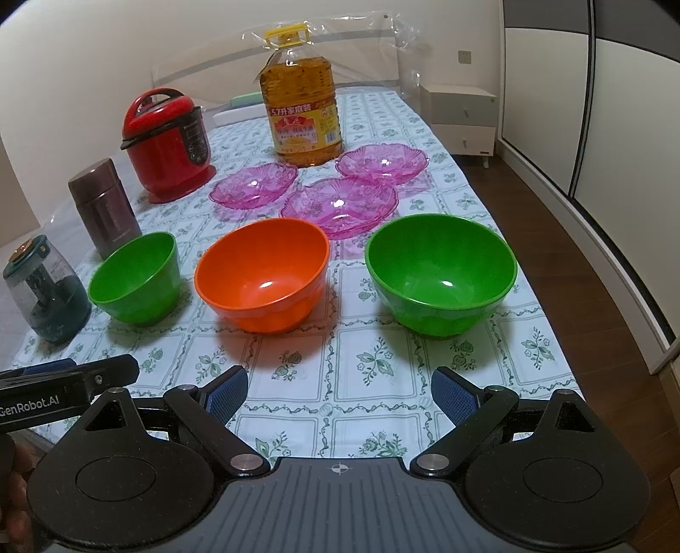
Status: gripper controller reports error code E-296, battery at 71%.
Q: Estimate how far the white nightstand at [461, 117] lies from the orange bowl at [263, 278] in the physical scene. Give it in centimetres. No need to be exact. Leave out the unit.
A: 169
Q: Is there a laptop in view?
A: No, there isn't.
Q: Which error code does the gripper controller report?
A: E-296
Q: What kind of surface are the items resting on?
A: They are on a long surface covered with a pale cloth printed with green plants and a grid pattern.
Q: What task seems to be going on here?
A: Possibly picking up or sorting kitchenware
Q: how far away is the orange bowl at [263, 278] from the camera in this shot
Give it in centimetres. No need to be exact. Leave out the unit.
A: 39
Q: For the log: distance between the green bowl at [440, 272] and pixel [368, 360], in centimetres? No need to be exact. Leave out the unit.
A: 14
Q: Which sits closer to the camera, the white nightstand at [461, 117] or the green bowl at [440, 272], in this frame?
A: green bowl
